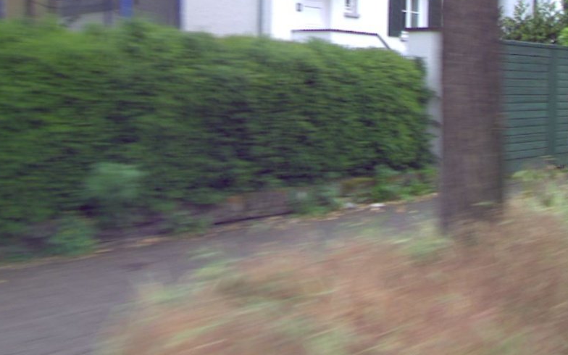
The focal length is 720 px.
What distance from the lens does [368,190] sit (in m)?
8.05

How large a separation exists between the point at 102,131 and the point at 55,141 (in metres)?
0.42

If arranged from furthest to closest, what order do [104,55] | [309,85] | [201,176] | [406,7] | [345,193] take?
[406,7]
[345,193]
[309,85]
[201,176]
[104,55]

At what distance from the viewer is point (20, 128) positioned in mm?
5029

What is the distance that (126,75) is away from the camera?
5.62 metres

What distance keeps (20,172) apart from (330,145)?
136 inches

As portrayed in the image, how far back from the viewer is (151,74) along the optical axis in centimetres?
584

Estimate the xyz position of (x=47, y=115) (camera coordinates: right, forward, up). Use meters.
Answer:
(-1.77, 5.22, 0.44)

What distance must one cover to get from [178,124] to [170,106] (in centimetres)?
16

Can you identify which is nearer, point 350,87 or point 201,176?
point 201,176

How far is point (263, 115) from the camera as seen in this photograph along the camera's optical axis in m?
6.82

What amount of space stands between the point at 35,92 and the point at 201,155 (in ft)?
5.53

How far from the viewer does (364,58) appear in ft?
26.5

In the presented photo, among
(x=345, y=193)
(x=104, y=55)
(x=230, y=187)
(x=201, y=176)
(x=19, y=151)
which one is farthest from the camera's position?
(x=345, y=193)

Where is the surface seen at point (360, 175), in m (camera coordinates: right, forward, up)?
(0.81, 8.01, 0.03)

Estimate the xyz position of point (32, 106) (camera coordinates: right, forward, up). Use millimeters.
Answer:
(-1890, 5235, 500)

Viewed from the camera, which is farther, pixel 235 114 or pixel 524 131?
pixel 524 131

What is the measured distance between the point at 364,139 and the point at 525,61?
375cm

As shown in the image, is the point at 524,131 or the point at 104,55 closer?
the point at 104,55

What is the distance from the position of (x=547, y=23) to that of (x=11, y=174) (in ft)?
62.1

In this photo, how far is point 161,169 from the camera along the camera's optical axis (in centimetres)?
603

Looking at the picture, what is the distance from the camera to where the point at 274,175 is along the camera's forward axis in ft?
24.5

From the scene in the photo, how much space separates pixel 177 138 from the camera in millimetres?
6080
